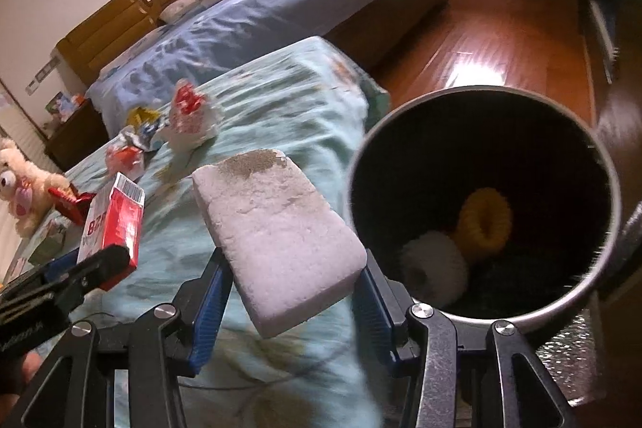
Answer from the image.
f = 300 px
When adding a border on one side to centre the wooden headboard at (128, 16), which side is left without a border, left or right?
Right.
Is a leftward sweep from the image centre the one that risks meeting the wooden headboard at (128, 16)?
Yes.
